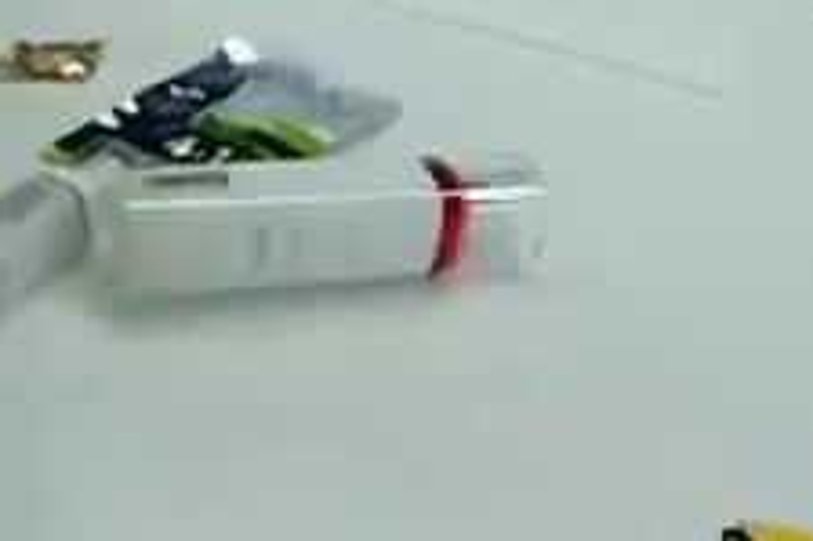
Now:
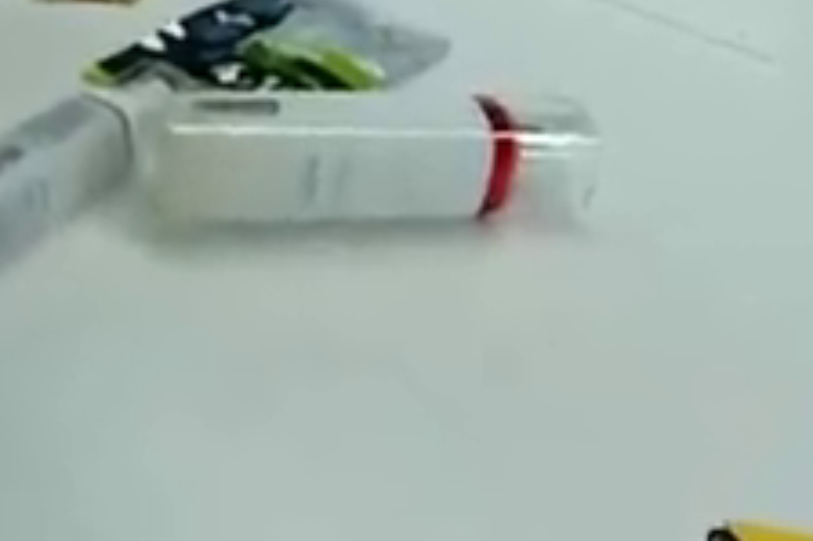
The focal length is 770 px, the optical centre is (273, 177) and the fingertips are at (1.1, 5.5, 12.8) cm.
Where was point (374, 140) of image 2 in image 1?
[323, 207]
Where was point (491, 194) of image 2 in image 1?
[442, 251]
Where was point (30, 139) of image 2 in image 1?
out of view
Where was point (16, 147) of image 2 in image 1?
out of view
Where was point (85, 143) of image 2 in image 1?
[42, 222]
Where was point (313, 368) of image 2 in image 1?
[272, 432]
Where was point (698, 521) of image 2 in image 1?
[692, 538]
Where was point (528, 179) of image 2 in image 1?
[477, 234]
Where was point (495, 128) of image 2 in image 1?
[442, 187]
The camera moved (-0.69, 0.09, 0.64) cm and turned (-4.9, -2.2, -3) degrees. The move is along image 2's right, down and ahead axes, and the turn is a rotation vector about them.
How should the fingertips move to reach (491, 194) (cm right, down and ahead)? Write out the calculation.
Match in image 1: (442, 251)
Lens distortion: too large to triangulate
Depth by eye ≈ 28.2 cm
Right of the camera ≈ 8.2 cm
Down from the camera ≈ 0.6 cm
From the fingertips = (right, down, depth) - fingertips = (8.2, 0.6, 28.2) - (1.1, 5.5, 12.8) = (7.1, -4.9, 15.4) cm
Between the fingers? no
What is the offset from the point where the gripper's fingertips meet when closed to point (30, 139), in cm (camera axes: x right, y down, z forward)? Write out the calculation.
Match in image 1: out of view, so can't triangulate
Depth by eye ≈ 26.0 cm
Right of the camera ≈ -8.5 cm
Down from the camera ≈ -1.3 cm
From the fingertips = (right, down, depth) - fingertips = (-8.5, -1.3, 26.0) - (1.1, 5.5, 12.8) = (-9.6, -6.8, 13.2) cm
Between the fingers? no
